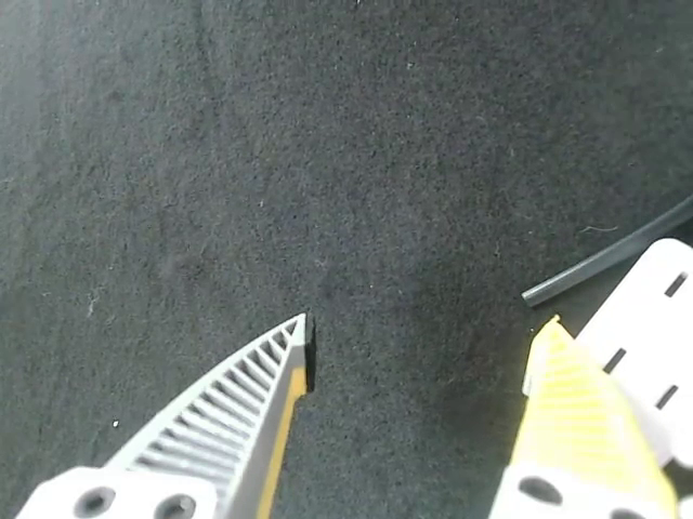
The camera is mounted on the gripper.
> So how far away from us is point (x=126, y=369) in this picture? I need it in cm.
Approximately 19.8 centimeters.
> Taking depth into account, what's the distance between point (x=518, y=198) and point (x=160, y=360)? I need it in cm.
About 14.3 centimeters apart.
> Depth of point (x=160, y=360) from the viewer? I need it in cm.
Somewhere near 19.2 centimeters.
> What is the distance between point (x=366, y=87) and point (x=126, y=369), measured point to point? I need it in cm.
That's roughly 14.4 centimeters.
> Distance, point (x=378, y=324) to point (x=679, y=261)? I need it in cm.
Estimated: 8.2 centimeters.
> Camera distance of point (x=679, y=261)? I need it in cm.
Estimated at 11.4 centimeters.
